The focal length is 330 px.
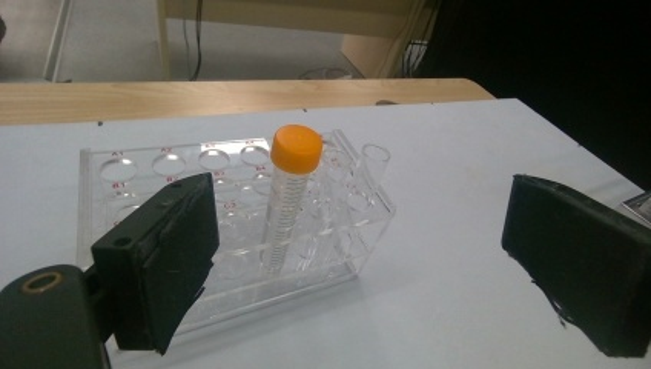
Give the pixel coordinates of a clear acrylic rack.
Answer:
(138, 177)

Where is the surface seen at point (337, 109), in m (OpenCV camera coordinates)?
(0.014, -0.089, 0.400)

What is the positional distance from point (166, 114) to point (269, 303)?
0.245 meters

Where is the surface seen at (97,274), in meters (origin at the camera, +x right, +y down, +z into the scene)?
(-0.042, 0.017, 0.061)

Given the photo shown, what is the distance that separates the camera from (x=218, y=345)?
188 millimetres

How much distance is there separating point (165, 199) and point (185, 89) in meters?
0.360

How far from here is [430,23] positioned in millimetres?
1677

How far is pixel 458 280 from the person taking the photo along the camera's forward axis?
0.855 feet

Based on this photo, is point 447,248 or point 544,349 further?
point 447,248

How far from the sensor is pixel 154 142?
29.1 centimetres

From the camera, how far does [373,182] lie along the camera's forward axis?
19.4 centimetres

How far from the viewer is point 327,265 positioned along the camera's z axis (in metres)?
0.218

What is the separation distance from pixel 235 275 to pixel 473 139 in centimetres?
35.7

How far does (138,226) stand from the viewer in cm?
6.5

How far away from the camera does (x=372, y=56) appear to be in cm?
197.1

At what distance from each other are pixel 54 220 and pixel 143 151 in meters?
0.095

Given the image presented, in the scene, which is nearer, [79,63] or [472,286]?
[472,286]

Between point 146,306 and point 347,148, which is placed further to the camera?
point 347,148
